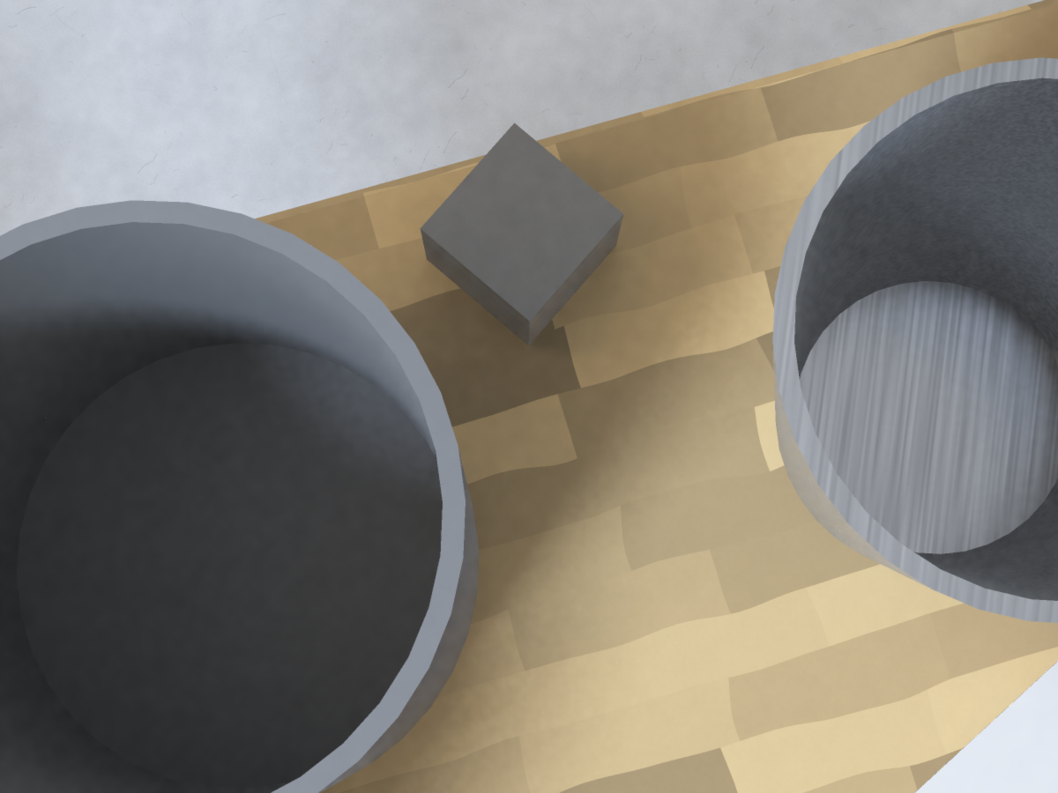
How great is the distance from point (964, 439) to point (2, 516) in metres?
0.17

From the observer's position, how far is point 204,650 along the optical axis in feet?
1.14

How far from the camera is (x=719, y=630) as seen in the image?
352mm

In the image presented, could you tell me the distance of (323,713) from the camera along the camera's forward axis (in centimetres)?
34.5

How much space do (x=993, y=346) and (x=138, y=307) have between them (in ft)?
0.50

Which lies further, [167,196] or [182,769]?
[167,196]

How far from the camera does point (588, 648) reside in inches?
13.82

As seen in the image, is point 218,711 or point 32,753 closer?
point 32,753

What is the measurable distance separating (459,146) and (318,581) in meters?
0.75

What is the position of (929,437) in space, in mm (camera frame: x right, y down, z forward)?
(72, 7, 353)

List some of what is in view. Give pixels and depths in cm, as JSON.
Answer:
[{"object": "cube", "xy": [521, 233], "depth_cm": 33.6}]

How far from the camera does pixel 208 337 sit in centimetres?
34.6

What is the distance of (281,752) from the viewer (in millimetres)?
344

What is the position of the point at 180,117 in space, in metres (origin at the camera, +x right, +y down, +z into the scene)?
(-0.193, -0.154, 1.080)

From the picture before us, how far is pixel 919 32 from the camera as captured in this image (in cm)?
109.0

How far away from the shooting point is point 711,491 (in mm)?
355

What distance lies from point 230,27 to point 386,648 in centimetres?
79.5

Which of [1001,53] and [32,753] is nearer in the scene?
[32,753]
